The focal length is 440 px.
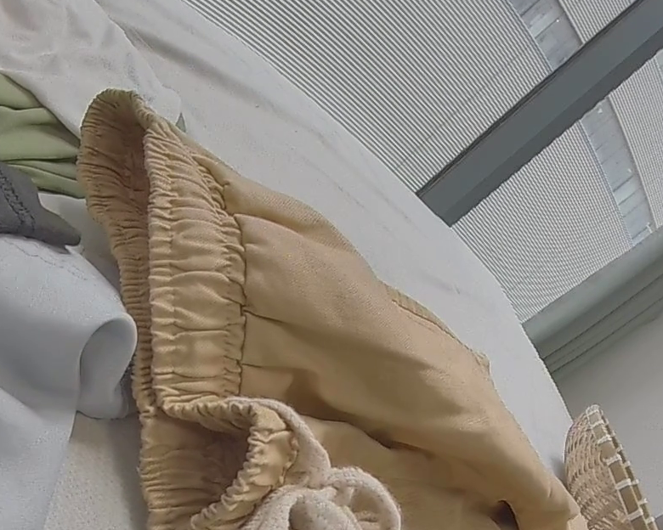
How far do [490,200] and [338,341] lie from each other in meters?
1.467

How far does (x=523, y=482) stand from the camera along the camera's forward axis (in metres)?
0.202

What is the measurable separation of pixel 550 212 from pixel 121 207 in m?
1.674

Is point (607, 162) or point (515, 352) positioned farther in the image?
point (607, 162)

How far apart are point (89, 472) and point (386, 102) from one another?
4.481ft

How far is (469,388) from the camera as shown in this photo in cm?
17.4

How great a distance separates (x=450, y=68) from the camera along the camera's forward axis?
1.321m

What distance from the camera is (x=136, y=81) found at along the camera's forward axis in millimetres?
243

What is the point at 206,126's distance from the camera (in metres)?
0.340

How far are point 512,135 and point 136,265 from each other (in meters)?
1.489

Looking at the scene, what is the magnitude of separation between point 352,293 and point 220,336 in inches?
1.82

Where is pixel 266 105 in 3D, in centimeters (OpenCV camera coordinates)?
(-7.3, -19.7, 54.4)

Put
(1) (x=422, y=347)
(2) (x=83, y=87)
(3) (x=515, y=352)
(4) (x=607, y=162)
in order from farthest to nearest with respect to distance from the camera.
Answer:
(4) (x=607, y=162) → (3) (x=515, y=352) → (2) (x=83, y=87) → (1) (x=422, y=347)

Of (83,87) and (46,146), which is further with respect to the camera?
(83,87)

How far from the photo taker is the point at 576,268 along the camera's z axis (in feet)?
5.775

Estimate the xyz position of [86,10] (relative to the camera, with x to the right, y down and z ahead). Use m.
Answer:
(-0.136, -0.164, 0.233)

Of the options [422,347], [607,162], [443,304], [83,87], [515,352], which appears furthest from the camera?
[607,162]

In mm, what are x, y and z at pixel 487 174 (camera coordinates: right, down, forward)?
(488, -292, 1419)

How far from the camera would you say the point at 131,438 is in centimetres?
11.5

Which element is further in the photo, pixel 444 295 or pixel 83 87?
pixel 444 295

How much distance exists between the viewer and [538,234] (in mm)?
1626

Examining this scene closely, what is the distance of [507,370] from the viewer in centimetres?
62.9

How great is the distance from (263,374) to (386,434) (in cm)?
5.9
